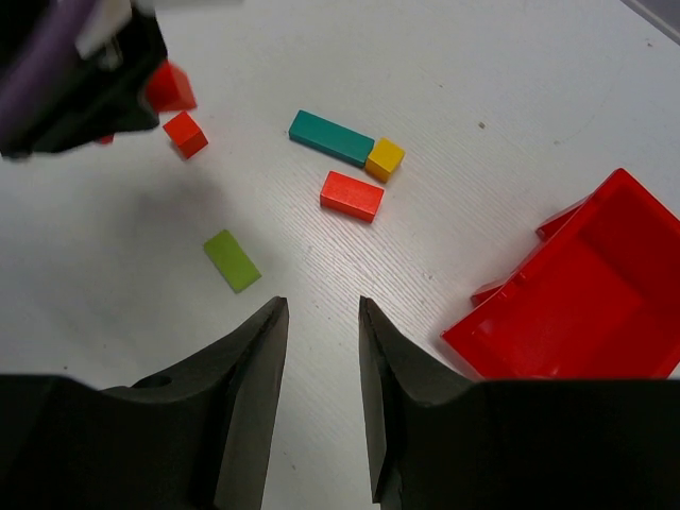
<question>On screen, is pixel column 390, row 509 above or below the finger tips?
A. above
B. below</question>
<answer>B</answer>
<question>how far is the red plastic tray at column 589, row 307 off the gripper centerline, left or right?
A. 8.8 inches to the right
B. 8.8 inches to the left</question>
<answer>A</answer>
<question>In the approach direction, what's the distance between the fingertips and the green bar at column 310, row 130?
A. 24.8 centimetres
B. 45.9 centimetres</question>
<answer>A</answer>
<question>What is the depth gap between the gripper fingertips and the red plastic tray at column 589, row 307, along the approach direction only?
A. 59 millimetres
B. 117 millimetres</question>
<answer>B</answer>
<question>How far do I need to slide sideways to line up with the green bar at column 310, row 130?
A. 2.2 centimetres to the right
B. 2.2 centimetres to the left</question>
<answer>B</answer>
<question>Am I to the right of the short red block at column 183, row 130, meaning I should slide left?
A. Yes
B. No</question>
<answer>A</answer>
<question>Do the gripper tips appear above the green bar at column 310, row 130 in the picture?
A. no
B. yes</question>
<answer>A</answer>
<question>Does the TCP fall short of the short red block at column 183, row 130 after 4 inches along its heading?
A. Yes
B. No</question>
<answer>A</answer>
